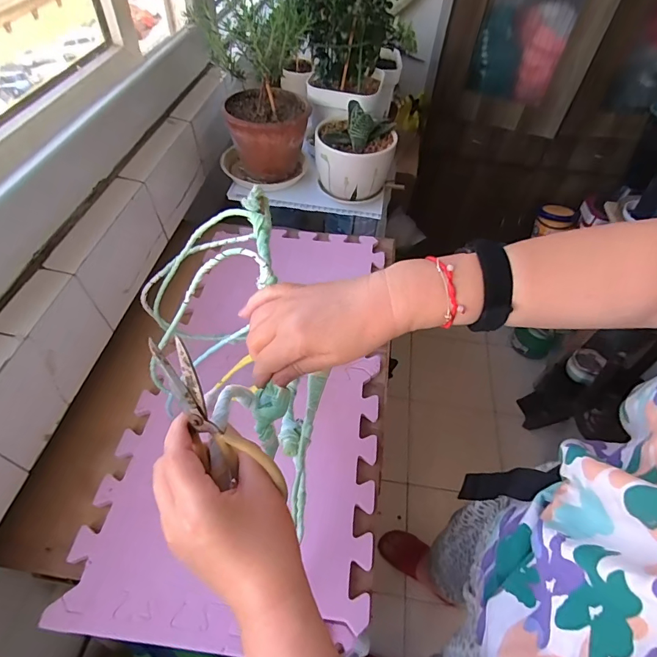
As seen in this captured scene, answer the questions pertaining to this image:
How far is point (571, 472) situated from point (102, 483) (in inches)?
18.44

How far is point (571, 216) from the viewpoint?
1.462 m

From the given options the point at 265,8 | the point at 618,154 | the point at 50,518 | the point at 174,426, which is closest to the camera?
the point at 174,426

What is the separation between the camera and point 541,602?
10.73 inches

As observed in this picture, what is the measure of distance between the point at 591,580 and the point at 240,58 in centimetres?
74.0

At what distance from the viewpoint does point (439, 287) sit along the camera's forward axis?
31.5 centimetres

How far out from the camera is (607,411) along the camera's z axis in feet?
3.851

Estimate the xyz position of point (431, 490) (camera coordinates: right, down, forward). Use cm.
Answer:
(31.9, 49.8, 126.6)

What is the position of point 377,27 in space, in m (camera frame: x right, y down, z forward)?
(0.085, -0.524, 0.716)

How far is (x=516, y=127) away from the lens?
1340 millimetres

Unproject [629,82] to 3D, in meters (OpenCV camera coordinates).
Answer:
(1.040, -0.852, 1.419)

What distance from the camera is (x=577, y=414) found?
131.7cm

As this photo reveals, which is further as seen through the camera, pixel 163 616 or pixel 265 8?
pixel 265 8

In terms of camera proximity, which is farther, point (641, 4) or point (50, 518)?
point (641, 4)

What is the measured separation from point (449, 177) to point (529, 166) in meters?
0.286

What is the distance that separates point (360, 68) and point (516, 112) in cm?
79.0

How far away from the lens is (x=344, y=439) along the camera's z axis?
50.2cm

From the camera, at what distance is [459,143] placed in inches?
56.14

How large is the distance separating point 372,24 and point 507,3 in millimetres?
758

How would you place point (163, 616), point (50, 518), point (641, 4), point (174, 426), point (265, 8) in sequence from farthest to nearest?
point (641, 4), point (265, 8), point (50, 518), point (163, 616), point (174, 426)

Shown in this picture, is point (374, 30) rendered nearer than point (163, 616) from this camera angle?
No

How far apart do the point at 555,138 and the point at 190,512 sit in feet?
5.189

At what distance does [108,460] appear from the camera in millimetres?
499
